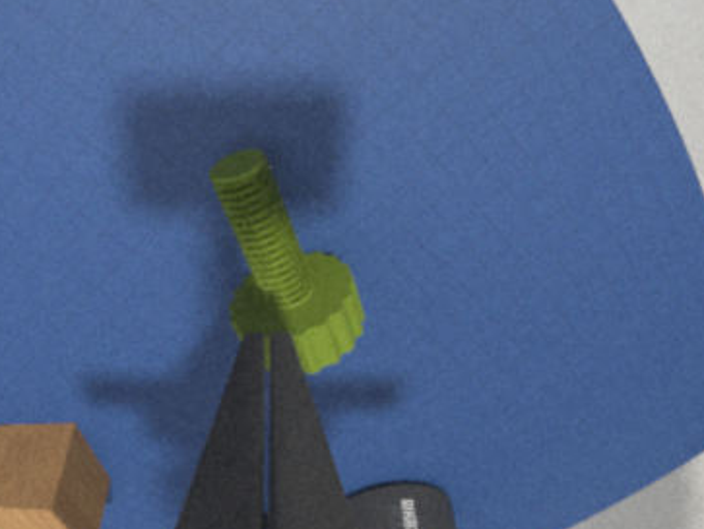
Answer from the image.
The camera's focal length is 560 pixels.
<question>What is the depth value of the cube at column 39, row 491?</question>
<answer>Its depth is about 7.4 inches.</answer>
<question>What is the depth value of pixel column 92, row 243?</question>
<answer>Its depth is about 6.6 inches.</answer>
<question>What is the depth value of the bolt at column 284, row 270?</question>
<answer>Its depth is about 5.9 inches.</answer>
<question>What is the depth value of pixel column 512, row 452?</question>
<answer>Its depth is about 10.4 inches.</answer>
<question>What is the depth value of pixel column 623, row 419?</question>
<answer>Its depth is about 10.3 inches.</answer>
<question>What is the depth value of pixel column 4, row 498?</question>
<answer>Its depth is about 7.2 inches.</answer>
